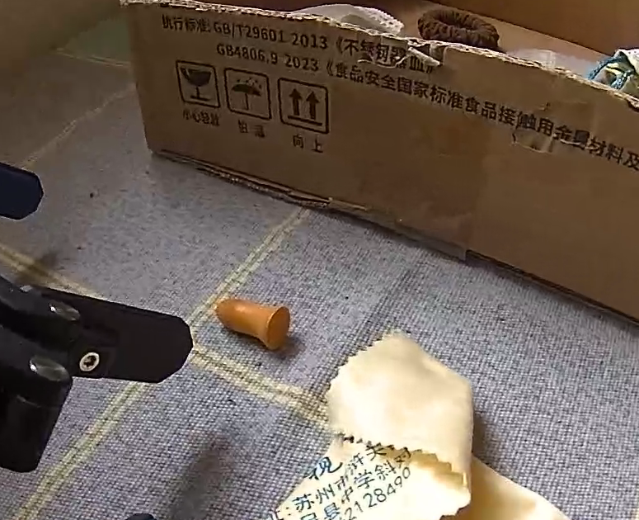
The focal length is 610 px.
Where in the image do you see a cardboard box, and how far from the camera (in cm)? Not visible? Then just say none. (463, 162), 19.1 cm
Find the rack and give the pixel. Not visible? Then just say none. none
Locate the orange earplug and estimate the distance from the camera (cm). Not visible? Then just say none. (256, 320), 18.4 cm
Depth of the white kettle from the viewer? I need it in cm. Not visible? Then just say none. none
